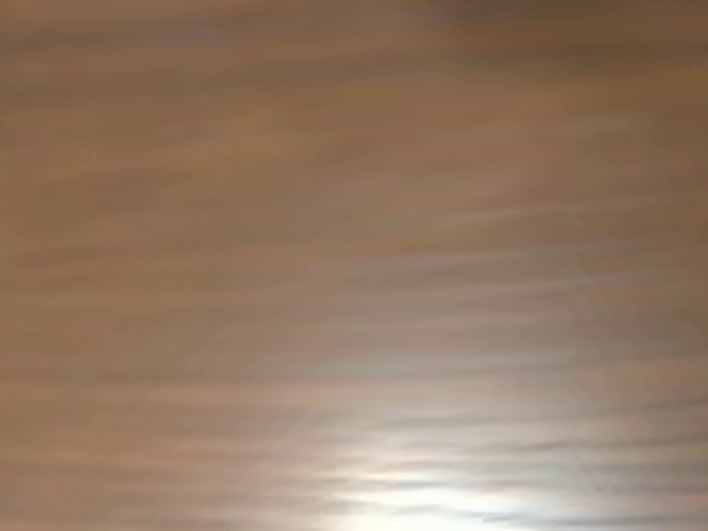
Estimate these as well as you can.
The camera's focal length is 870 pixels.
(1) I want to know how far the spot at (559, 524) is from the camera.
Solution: 18.9 cm from the camera.
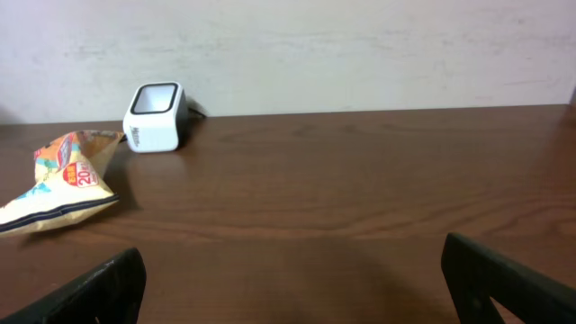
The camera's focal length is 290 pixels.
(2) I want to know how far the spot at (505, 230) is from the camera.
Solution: 30.9 cm from the camera.
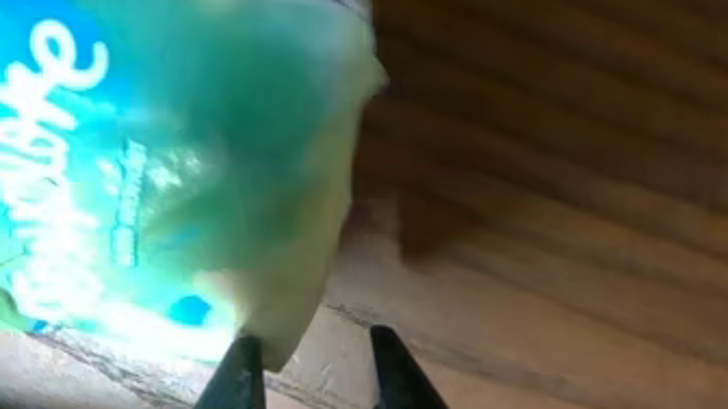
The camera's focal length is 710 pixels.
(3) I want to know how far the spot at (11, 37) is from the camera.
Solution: 7.1 cm from the camera.
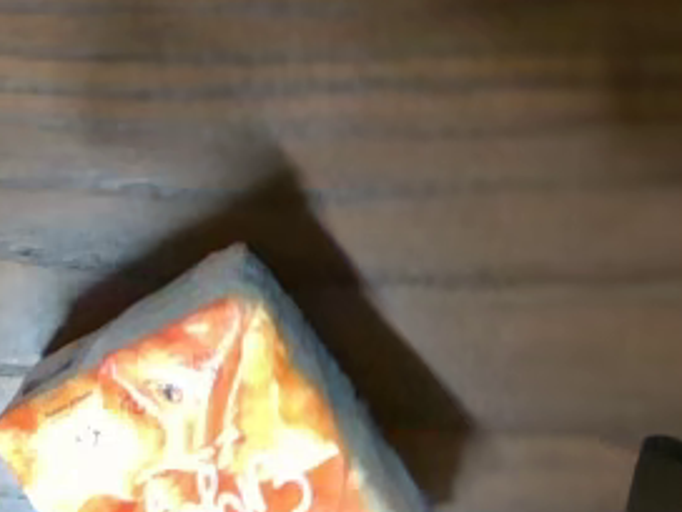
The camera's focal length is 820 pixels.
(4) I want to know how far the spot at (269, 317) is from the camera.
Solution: 12.9 cm from the camera.
